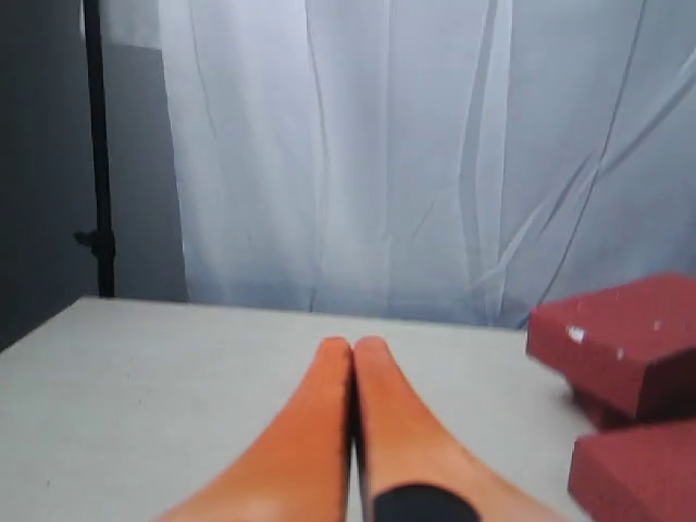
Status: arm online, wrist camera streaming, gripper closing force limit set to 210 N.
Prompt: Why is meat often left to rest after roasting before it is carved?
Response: Resting helps the meat hold on to its juices when it is cut.

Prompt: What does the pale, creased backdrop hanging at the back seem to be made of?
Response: Thin fabric or plastic sheeting

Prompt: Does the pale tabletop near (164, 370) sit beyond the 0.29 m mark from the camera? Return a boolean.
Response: true

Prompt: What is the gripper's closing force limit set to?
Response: The gripper's closing force limit is set to 210 N.

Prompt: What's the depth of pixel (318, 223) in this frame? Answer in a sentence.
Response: It's roughly 0.708 m from the lens.

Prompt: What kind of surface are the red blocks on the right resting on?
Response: A pale, flat tabletop

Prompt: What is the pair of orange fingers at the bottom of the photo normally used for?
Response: Gripping and picking up objects

